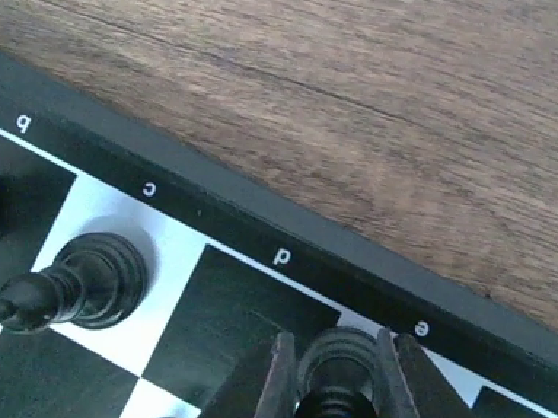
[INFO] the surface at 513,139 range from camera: 12.8 cm
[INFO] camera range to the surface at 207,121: 13.8 cm
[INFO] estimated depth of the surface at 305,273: 11.8 cm
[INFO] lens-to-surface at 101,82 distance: 14.1 cm
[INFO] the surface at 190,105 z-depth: 13.8 cm
